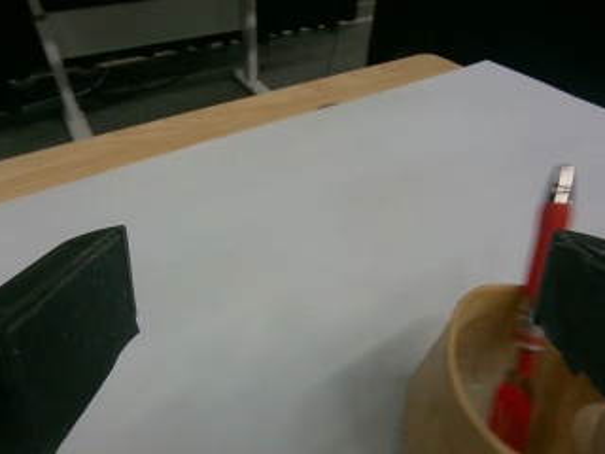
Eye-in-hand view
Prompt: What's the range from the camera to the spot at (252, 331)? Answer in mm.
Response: The spot at (252, 331) sits about 237 mm away.

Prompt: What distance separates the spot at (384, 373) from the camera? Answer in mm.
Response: It's about 223 mm away.

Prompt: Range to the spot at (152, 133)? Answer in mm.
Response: Close to 425 mm.

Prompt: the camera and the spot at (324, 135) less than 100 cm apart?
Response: yes

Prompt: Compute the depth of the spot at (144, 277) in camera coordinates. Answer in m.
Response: It's roughly 0.261 m from the lens.

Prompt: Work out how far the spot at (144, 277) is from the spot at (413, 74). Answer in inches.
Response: Close to 18.2 in.

